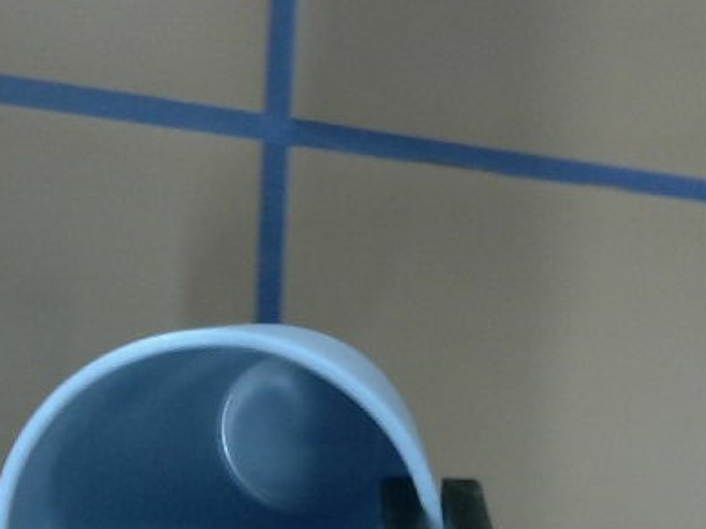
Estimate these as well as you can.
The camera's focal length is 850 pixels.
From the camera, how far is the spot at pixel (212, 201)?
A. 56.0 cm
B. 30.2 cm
B
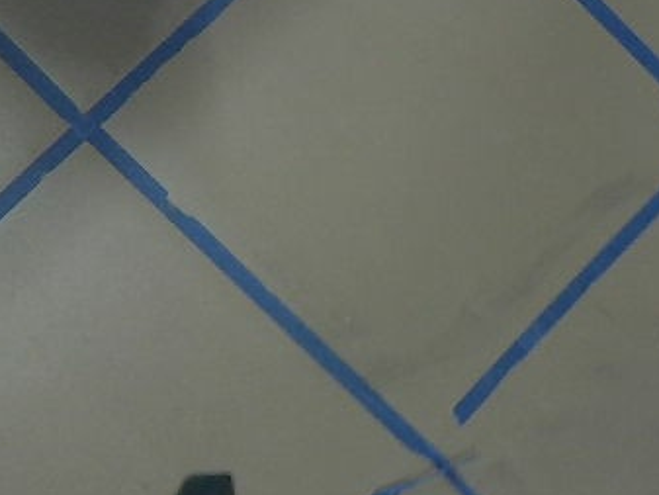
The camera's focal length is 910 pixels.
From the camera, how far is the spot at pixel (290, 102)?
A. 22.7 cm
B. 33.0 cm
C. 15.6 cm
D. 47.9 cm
D
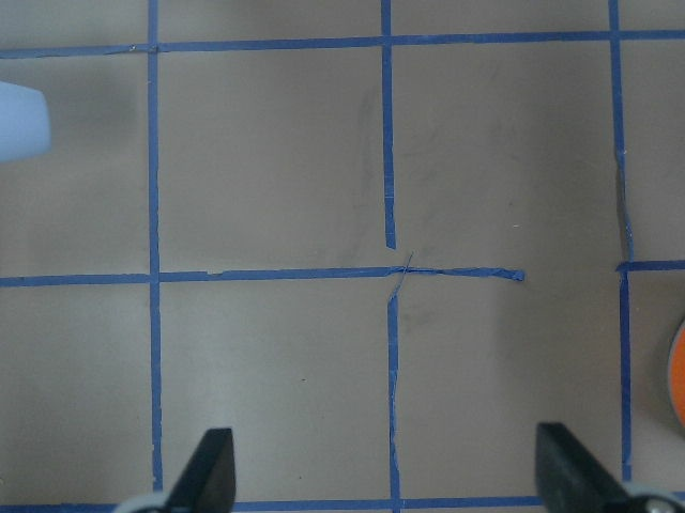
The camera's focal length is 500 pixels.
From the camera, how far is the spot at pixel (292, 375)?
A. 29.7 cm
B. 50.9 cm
B
